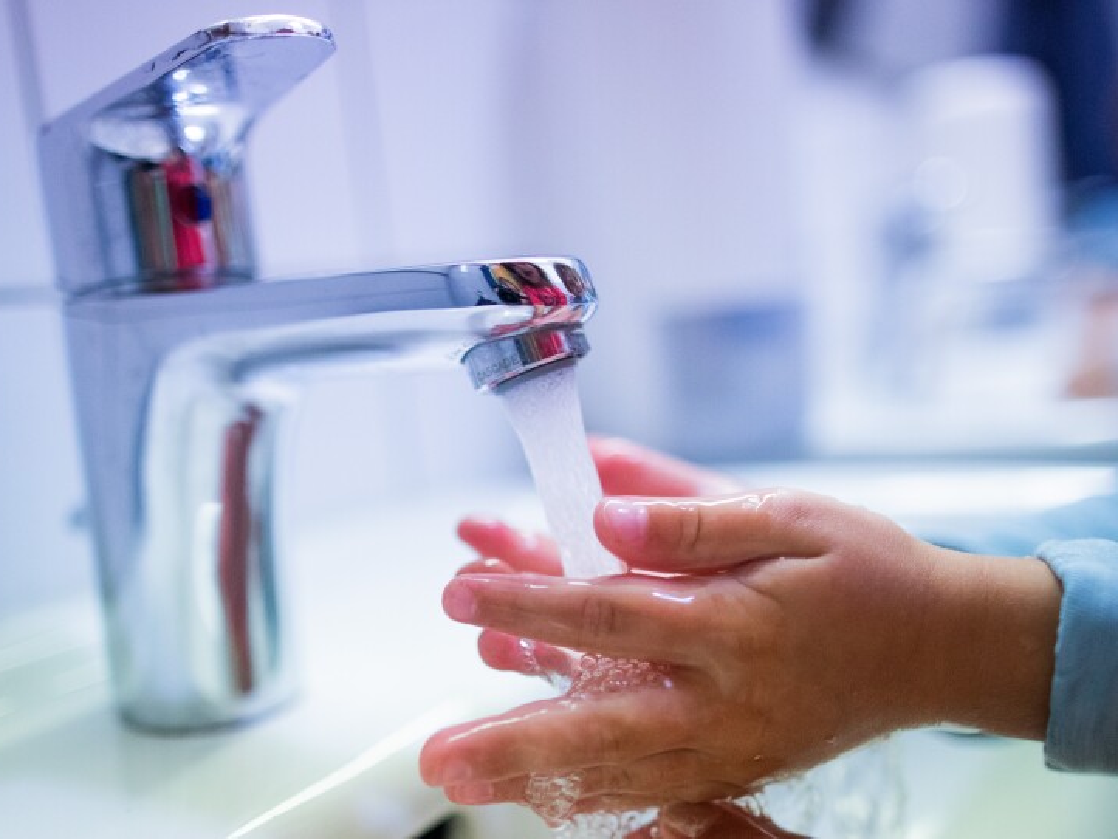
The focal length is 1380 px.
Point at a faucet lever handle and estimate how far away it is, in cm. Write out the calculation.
Position in the image: (171, 158)
Opposite edges: (65, 288), (285, 16)
Apparent span = sqrt((285 - 65)**2 + (288 - 16)**2) = 350 px
True span ~ 7.4 cm
Depth = focal length * true span / apparent span = 1380 * 7.4 / 350 = 29.2 cm
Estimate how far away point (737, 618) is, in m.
0.26
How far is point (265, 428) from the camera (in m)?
0.31
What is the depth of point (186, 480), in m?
0.30
